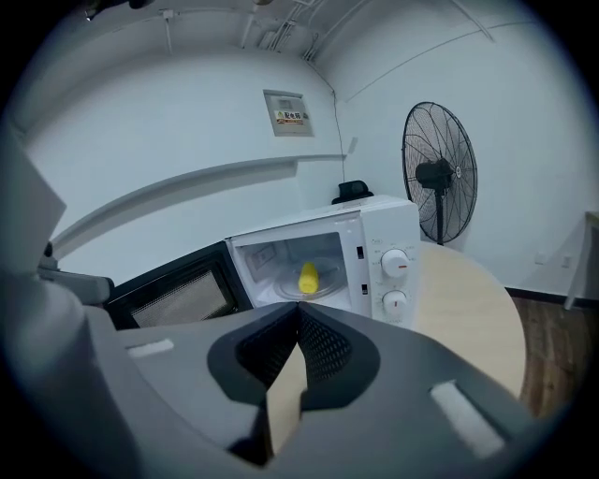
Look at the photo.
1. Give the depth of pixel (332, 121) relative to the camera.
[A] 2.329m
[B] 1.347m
B
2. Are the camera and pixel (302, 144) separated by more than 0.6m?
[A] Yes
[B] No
A
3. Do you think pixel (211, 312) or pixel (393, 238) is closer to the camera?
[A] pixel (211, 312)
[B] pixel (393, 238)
B
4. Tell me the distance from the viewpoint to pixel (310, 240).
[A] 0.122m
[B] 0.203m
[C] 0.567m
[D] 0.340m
C
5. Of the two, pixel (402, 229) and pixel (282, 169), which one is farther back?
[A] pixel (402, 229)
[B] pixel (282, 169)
B
